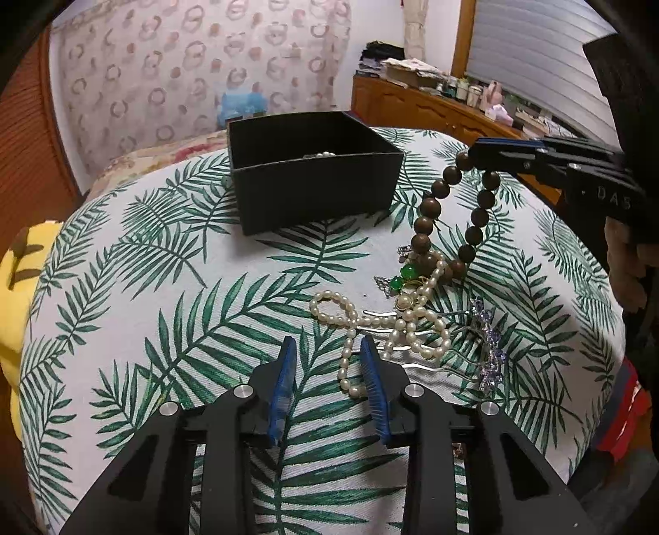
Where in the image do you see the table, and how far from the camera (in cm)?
(164,329), 13.0 cm

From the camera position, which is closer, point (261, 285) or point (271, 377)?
point (271, 377)

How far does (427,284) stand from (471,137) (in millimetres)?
1414

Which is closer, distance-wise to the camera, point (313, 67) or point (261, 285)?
point (261, 285)

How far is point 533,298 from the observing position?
0.163 meters

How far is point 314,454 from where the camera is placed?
97 millimetres

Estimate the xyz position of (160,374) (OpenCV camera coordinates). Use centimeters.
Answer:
(-9.5, 5.3, 11.2)

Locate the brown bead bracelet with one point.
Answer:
(455, 214)

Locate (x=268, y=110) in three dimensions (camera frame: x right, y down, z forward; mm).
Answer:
(-489, -1362, 1666)

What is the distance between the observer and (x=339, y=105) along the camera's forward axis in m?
1.867

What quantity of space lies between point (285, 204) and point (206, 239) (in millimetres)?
68

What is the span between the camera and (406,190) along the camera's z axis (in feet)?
0.791

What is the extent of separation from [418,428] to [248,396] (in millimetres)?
54

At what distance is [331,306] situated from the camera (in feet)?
0.490

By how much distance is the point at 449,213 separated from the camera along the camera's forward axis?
22.3cm

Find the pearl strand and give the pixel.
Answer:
(383, 325)

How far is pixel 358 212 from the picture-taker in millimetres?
204

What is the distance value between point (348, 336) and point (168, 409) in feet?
0.325

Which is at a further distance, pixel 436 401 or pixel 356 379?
pixel 356 379

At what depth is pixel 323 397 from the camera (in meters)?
0.116
